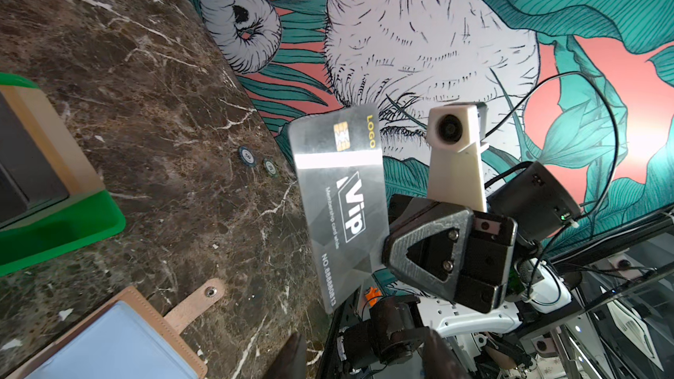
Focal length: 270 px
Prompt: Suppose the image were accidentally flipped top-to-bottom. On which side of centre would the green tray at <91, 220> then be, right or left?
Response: left

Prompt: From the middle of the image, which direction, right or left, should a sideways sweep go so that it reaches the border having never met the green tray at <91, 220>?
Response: right

